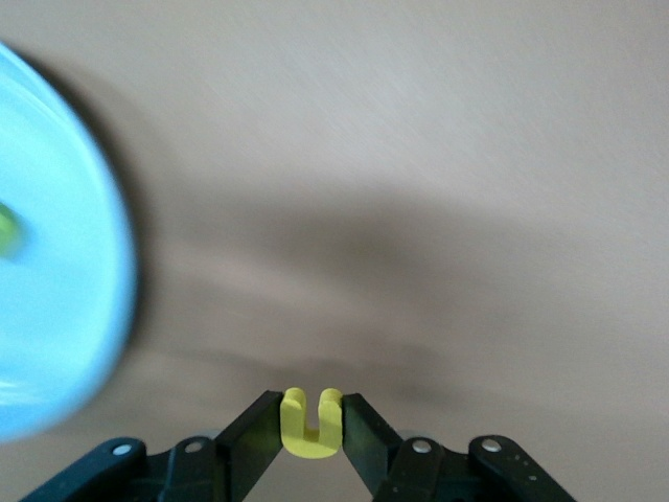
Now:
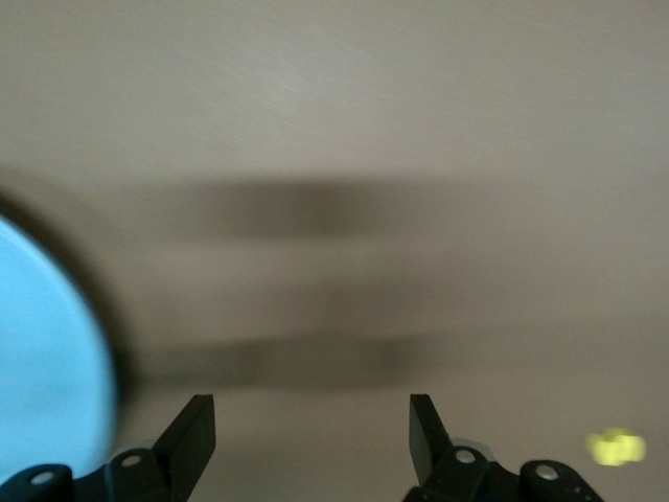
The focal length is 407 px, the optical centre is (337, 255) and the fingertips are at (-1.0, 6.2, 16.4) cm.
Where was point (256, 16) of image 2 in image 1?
[393, 10]
